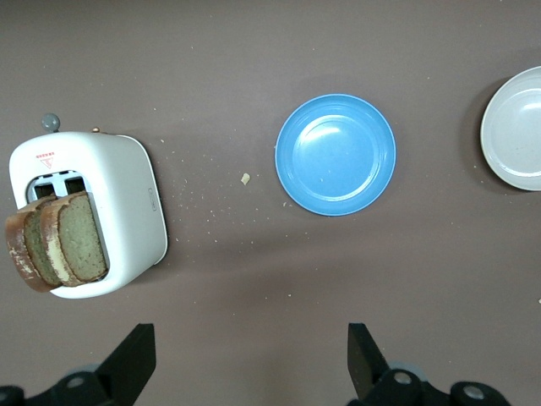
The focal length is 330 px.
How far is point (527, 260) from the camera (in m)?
0.58
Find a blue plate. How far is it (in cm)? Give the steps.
Pixel: (335, 158)
Opposite edges: (335, 94), (335, 215)
Size in pixels = 215 - 94 = 121 px
Real size ≈ 19.9 cm
Depth = focal length × real size / size in pixels = 330 × 19.9 / 121 = 54.3 cm
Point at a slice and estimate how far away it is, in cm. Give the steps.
Pixel: (70, 237)
Opposite edges: (60, 199), (82, 283)
Size in pixels = √((82 - 60)² + (283 - 199)²) = 87 px
Real size ≈ 10.3 cm
Depth = focal length × real size / size in pixels = 330 × 10.3 / 87 = 39.1 cm
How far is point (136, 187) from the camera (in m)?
0.49
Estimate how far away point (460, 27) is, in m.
0.53
